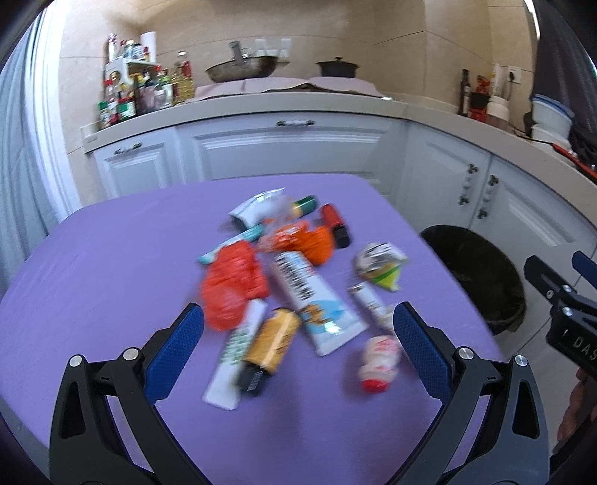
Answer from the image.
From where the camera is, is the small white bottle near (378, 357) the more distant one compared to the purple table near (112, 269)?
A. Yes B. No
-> B
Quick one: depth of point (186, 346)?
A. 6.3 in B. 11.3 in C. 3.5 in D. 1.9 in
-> C
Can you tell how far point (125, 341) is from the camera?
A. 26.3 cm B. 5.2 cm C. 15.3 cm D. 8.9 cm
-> C
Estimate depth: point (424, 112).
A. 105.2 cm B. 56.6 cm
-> B
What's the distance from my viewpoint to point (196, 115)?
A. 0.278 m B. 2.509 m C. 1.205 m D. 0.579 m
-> D
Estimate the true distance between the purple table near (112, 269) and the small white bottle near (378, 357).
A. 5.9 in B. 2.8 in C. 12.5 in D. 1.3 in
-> C
